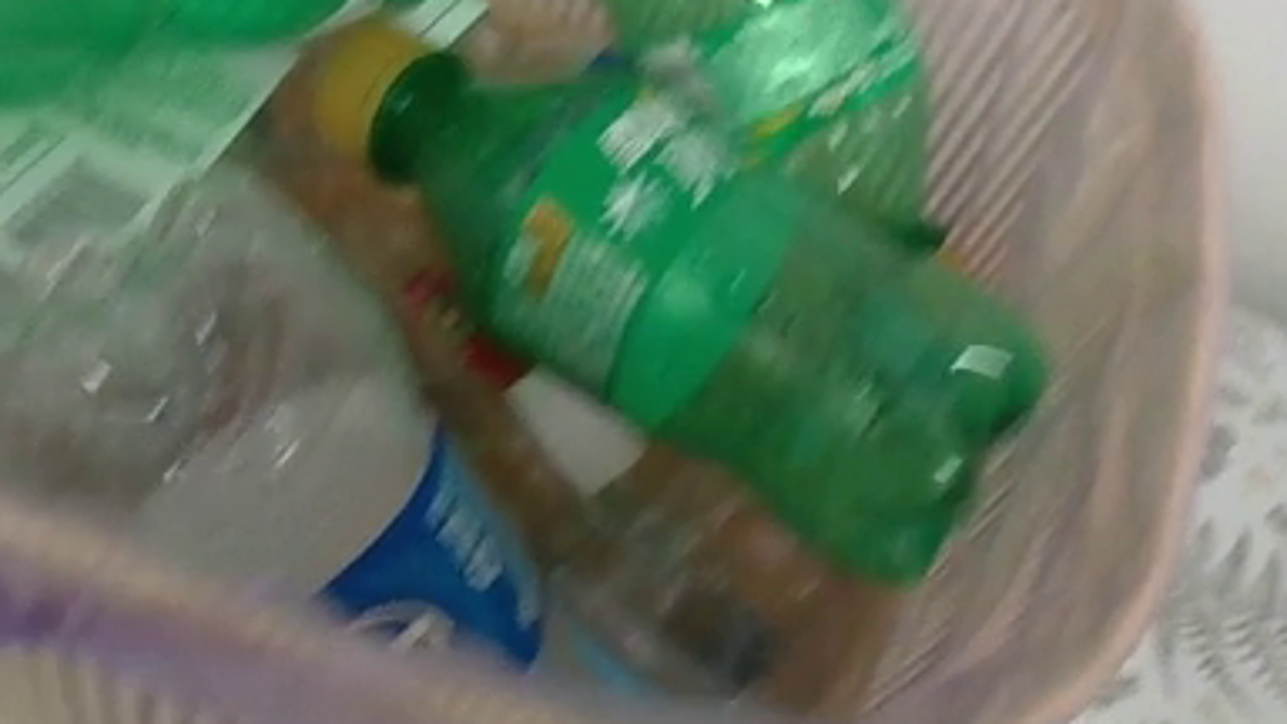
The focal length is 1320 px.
The way the green plastic bottle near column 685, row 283 must go, vertically in the frame, to land at the blue label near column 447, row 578 is down.
Centring the blue label horizontally in the photo means moving it to the right.
Carrying the blue label to the green plastic bottle means a horizontal move to the right in the frame.
